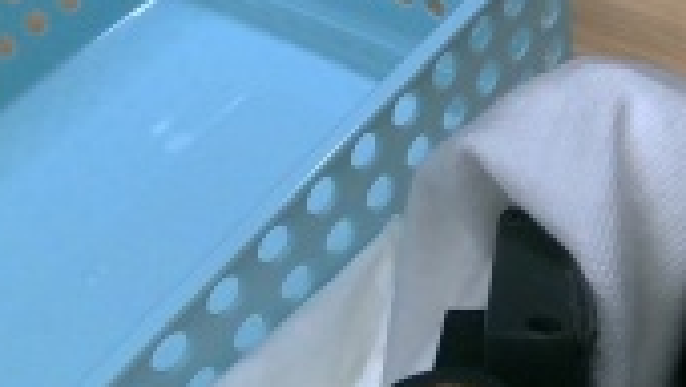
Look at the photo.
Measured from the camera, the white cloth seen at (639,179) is 3.5 inches away.
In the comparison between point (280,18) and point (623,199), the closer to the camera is point (623,199).
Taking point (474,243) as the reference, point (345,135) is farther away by 3.0 inches.
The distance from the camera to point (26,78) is 14.4 inches.
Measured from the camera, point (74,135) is 13.6 inches away.
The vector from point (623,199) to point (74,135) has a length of 11.3 inches.
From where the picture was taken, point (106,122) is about 13.6 inches away.
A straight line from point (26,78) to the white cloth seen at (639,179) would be 12.4 inches long.
